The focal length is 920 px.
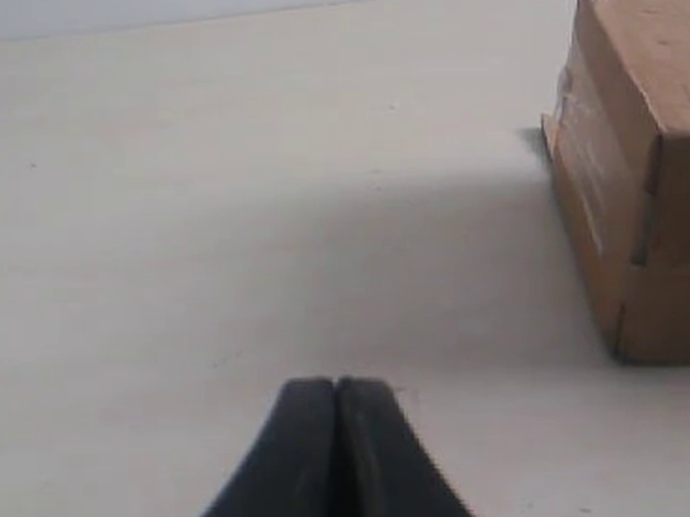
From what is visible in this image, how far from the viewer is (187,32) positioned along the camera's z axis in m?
0.66

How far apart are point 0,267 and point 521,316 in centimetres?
25.0

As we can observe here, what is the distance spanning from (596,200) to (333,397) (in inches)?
11.40

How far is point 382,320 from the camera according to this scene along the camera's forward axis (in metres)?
0.40

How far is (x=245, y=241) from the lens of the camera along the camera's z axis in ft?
1.49

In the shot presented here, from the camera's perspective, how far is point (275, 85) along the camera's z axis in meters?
0.58

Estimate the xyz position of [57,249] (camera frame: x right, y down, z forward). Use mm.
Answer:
(-143, -5, 461)

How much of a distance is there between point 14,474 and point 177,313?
9.8 cm

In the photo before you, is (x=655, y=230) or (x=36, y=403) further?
(x=36, y=403)

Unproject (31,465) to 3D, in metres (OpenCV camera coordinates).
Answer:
(-0.118, 0.077, 0.354)

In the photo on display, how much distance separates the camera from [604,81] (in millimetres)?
364

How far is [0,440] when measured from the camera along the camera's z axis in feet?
1.20

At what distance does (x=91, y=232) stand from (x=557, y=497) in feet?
0.88

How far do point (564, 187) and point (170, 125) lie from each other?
0.24 m

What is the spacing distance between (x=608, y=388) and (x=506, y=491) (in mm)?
64

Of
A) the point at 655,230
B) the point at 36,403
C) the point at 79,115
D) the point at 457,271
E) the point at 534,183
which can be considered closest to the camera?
the point at 655,230

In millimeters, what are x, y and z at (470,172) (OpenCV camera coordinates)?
(67, -46, 487)

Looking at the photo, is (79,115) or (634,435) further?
(79,115)

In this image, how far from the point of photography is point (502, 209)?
458mm

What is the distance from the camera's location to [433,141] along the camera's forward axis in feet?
1.68

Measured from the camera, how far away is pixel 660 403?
354 millimetres

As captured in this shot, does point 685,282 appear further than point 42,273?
No

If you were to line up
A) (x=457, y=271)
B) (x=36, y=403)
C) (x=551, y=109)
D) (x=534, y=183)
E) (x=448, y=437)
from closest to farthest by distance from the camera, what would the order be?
(x=448, y=437) < (x=36, y=403) < (x=457, y=271) < (x=534, y=183) < (x=551, y=109)
